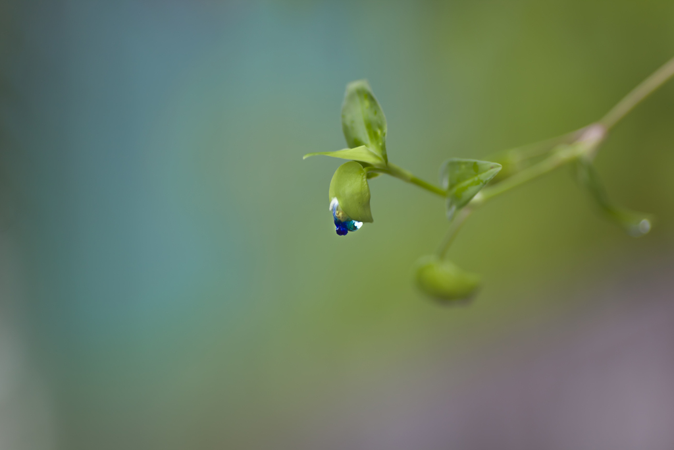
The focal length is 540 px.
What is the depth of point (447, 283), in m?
0.216
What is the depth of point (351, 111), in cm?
17.8
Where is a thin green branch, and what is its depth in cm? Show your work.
Position in the image: (408, 178)
Endpoints: (365, 167), (446, 193)
Size in pixels = √((446 − 365)² + (193 − 167)²) = 85 px
True size ≈ 2.7 cm
Depth = focal length × true size ÷ size in pixels = 540 × 2.7 ÷ 85 = 17.2 cm
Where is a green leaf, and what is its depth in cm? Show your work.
Position in the image: (364, 118)
Endpoints: (352, 82), (384, 164)
Size in pixels = √((384 − 352)² + (164 − 82)²) = 88 px
True size ≈ 2.9 cm
Depth = focal length × true size ÷ size in pixels = 540 × 2.9 ÷ 88 = 17.8 cm
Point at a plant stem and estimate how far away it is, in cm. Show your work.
Position in the image: (522, 177)
Endpoints: (470, 201), (569, 156)
Size in pixels = √((569 − 470)² + (201 − 156)²) = 109 px
True size ≈ 4.3 cm
Depth = focal length × true size ÷ size in pixels = 540 × 4.3 ÷ 109 = 21.3 cm
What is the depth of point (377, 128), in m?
0.168
